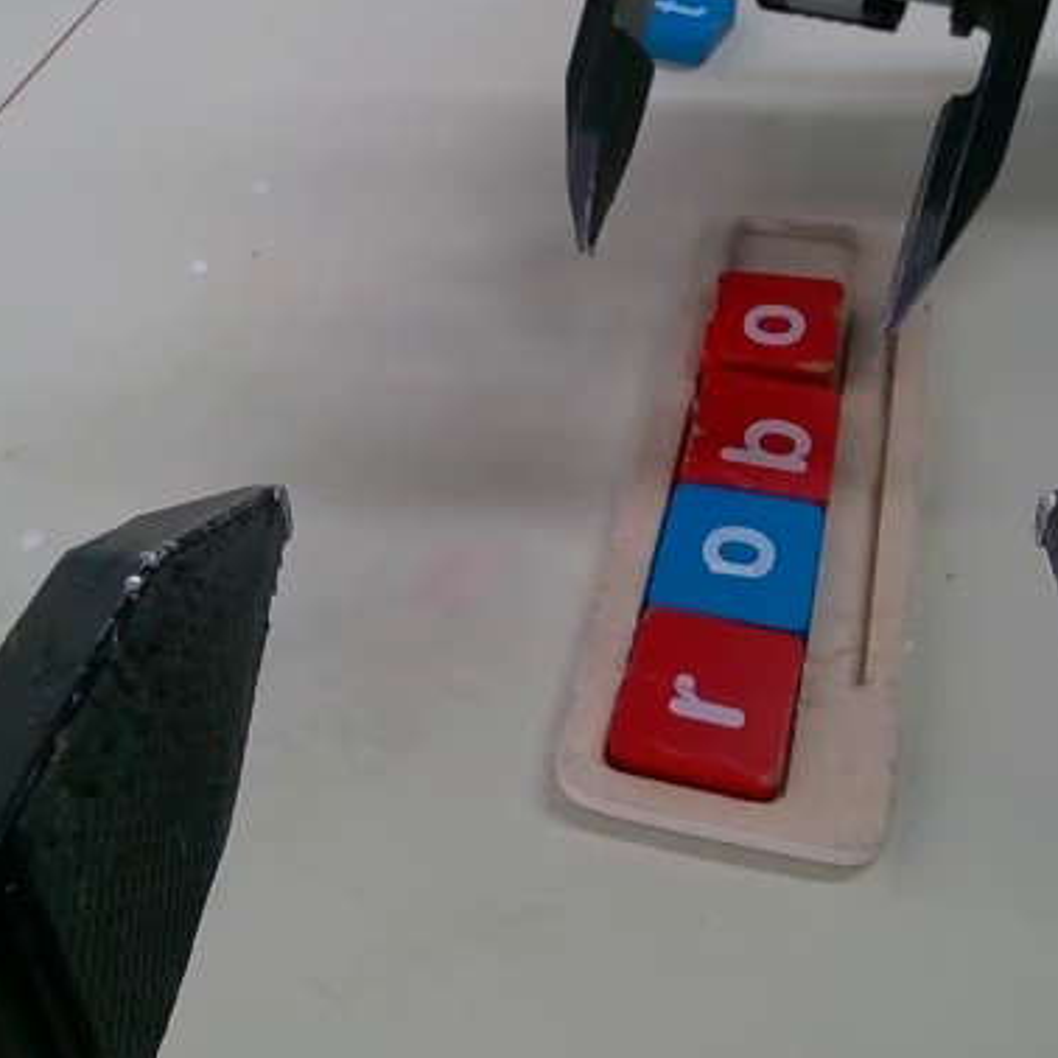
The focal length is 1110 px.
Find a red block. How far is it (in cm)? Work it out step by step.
Position in the image: (706, 706)
Opposite edges: (622, 685), (794, 723)
Apparent size = √((794 - 622)² + (723 - 685)²) = 176 px
Physical size ≈ 3.1 cm
Depth = focal length · physical size / apparent size = 1110 · 3.1 / 176 = 19.6 cm
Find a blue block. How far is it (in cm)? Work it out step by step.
Position in the image: (737, 558)
Opposite edges: (661, 540), (815, 570)
Apparent size = √((815 - 661)² + (570 - 540)²) = 157 px
Physical size ≈ 3.0 cm
Depth = focal length · physical size / apparent size = 1110 · 3.0 / 157 = 21.2 cm
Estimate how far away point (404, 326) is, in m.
0.27
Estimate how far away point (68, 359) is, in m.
0.27
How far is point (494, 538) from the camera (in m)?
0.23
